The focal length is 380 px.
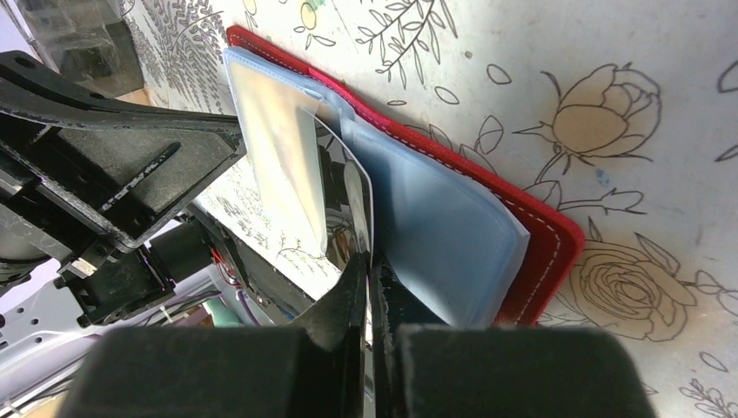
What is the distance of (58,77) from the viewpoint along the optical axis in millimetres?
190

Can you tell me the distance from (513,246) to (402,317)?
30 mm

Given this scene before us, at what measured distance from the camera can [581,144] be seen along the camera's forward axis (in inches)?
2.89

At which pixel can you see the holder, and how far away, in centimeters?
(544, 252), 8.7 centimeters

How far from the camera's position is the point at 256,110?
158 mm

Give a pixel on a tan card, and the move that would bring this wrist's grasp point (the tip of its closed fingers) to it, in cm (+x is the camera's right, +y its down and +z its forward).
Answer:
[278,147], offset (-4.0, -4.7, 1.4)

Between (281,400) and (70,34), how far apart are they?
1.165 ft

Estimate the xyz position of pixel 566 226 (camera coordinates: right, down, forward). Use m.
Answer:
(0.043, 0.003, 0.083)

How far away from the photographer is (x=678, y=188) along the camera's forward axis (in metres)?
0.064

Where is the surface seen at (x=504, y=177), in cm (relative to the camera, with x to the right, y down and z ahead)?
(3.2, -0.9, 9.1)

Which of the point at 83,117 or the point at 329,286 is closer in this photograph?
the point at 83,117

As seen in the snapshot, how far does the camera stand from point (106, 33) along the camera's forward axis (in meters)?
0.290

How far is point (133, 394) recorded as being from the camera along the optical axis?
3.0cm

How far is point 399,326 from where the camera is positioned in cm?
7.7

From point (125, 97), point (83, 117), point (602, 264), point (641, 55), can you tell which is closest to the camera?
point (641, 55)

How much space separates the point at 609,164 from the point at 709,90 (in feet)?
0.062

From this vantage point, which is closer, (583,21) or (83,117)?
(583,21)

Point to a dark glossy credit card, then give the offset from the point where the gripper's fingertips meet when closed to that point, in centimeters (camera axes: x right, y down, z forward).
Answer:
(348, 184), offset (-0.7, -2.8, -2.3)

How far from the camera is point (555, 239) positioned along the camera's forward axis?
0.085 m

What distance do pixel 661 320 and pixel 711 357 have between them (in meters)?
0.010
